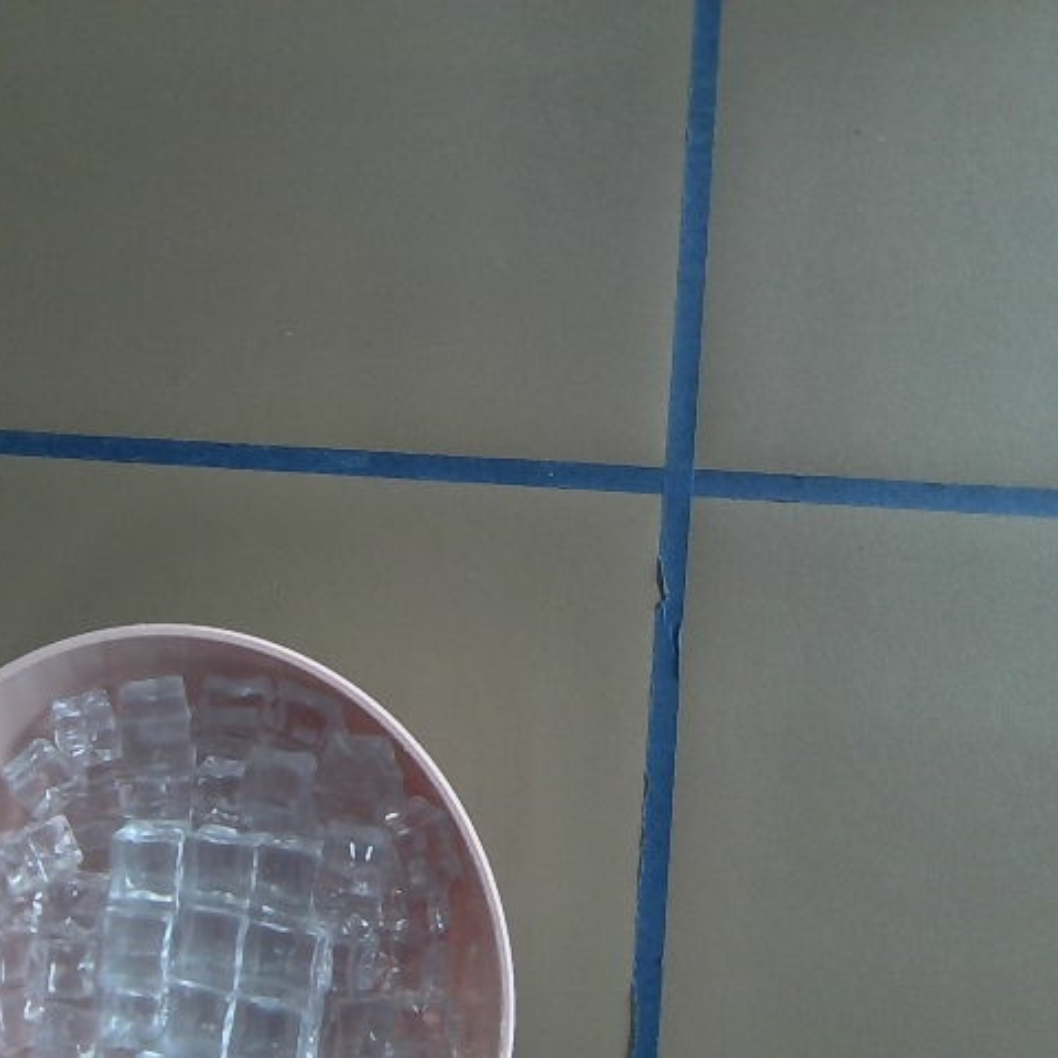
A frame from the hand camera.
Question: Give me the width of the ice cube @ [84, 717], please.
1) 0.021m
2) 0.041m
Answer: 1

